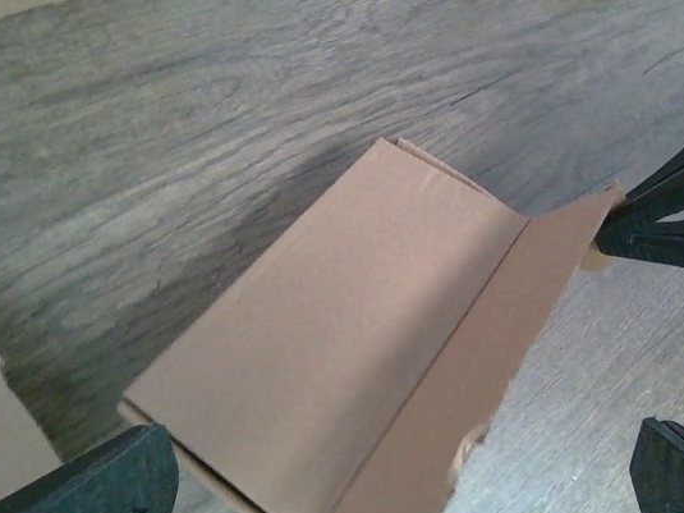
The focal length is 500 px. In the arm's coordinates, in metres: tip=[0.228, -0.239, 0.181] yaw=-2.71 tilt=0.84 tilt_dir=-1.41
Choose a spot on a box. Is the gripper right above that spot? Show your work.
Box: at (329, 397)
Spot straight below the gripper: (330, 456)
Gap right in the picture ~ -0.001 m
Gap up in the picture ~ 0.021 m
Picture right, in the arm's axes = (cos(yaw), sin(yaw)) = (cos(-2.71), sin(-2.71)) = (-0.908, -0.418)
Picture up, in the arm's axes = (-sin(yaw), cos(yaw)) = (0.418, -0.908)
Move = gap right * picture right + gap up * picture up = -0.001 * (-0.908, -0.418) + 0.021 * (0.418, -0.908) = (0.010, -0.019) m
New position = tip + move = (0.228, -0.239) + (0.010, -0.019) = (0.238, -0.258) m
Distance to move = sqrt(0.010**2 + (-0.019)**2) = 0.021 m
Lined up (within 0.02 m)? 0.021 >= 0.02, so no
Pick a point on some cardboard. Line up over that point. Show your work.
Cardboard: at (22, 457)
Spot straight below the gripper: (330, 456)
Gap right in the picture ~ -0.113 m
Gap up in the picture ~ 0.000 m
Picture right, in the arm's axes = (cos(yaw), sin(yaw)) = (cos(-2.71), sin(-2.71)) = (-0.908, -0.418)
Picture up, in the arm's axes = (-sin(yaw), cos(yaw)) = (0.418, -0.908)
Move = gap right * picture right + gap up * picture up = -0.113 * (-0.908, -0.418) + 0.000 * (0.418, -0.908) = (0.103, 0.047) m
New position = tip + move = (0.228, -0.239) + (0.103, 0.047) = (0.331, -0.192) m
Distance to move = sqrt(0.103**2 + 0.047**2) = 0.113 m
Lined up already (within 0.02 m)? 0.113 >= 0.02, so no
